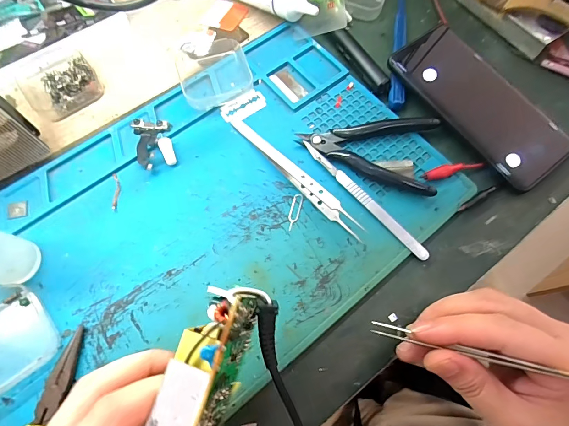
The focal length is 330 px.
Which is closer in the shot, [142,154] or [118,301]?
[118,301]

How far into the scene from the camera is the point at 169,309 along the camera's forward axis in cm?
24.6

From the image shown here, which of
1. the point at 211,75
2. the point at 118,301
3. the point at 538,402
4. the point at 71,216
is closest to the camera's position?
the point at 538,402

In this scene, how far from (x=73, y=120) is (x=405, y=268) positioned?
12.58 inches

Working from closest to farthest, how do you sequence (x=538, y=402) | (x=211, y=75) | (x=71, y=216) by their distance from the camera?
(x=538, y=402)
(x=71, y=216)
(x=211, y=75)

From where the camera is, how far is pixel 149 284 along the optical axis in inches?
9.91

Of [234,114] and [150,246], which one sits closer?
[150,246]

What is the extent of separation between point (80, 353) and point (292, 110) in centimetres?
25.2

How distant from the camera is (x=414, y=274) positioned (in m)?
0.252

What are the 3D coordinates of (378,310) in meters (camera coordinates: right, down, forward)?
(0.069, 0.072, 0.242)

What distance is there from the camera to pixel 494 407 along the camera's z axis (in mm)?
176

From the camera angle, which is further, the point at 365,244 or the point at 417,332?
the point at 365,244

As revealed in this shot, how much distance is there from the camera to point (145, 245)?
0.263m

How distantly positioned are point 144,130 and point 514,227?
1.052ft

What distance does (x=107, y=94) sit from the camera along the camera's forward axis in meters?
0.322

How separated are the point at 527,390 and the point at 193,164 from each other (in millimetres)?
275

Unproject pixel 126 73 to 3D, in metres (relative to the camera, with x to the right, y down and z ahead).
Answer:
(-0.152, -0.135, 0.329)

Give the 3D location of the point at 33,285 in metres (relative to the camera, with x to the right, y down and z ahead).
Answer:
(-0.186, 0.054, 0.252)

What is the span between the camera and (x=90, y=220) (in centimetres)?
27.3

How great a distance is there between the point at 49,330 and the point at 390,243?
0.256 metres

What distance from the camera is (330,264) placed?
253 millimetres

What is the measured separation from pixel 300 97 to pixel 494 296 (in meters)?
0.226

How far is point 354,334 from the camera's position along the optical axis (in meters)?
0.239
